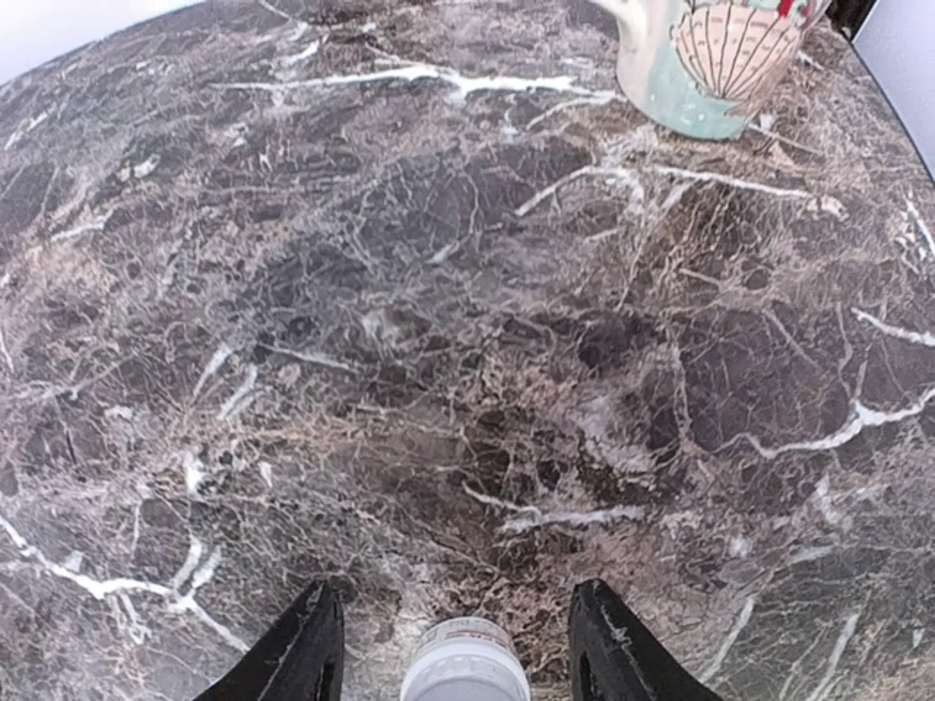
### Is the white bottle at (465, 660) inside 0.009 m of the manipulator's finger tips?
No

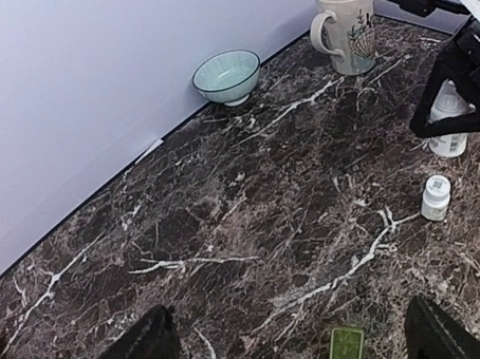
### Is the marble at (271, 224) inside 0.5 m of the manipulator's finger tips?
Yes

